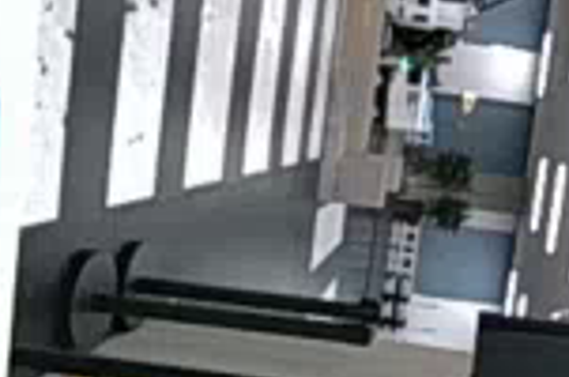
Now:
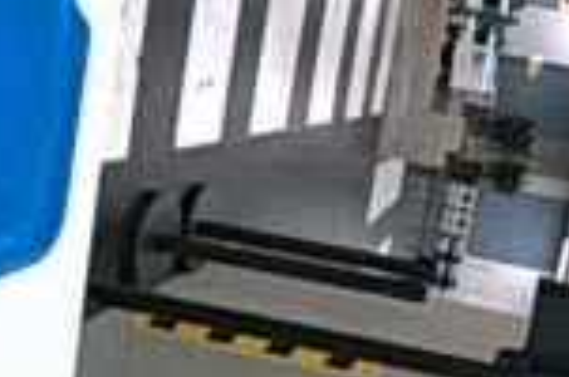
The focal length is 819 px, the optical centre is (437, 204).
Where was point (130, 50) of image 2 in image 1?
[54, 110]
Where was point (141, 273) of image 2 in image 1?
[77, 334]
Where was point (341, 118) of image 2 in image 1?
[277, 165]
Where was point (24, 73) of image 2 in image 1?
out of view
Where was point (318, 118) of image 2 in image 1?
[254, 167]
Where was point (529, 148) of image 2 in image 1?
[469, 184]
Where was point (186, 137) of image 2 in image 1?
[118, 194]
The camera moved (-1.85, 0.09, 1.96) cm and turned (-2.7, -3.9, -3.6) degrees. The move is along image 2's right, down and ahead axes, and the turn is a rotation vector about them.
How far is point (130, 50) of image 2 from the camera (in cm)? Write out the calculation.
In image 1: (54, 110)
Lens distortion: small
With the camera's turn undone = (54, 110) rotated by (2.7, 3.9, 3.6) degrees = (125, 52)
Shift in x = 125 − 130 = -5 px, too small to triangulate
Depth by eye ≈ 219.6 cm
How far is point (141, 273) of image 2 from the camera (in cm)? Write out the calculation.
In image 1: (77, 334)
Lens distortion: small
With the camera's turn undone = (77, 334) rotated by (2.7, 3.9, 3.6) degrees = (138, 271)
Shift in x = 138 − 141 = -3 px, too small to triangulate
Depth by eye ≈ 253.3 cm
